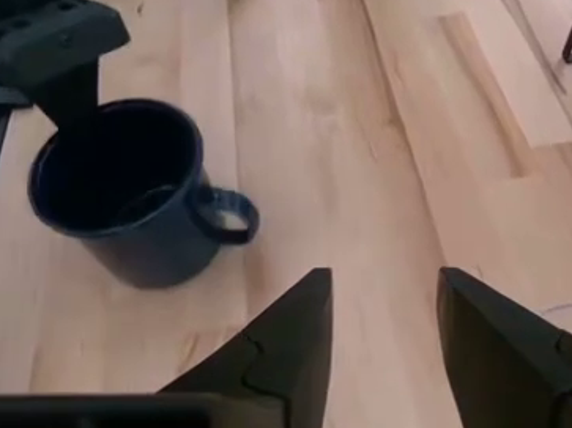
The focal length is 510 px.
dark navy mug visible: Y
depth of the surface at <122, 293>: 36.9 centimetres
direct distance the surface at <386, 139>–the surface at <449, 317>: 32.9 centimetres
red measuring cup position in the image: not visible
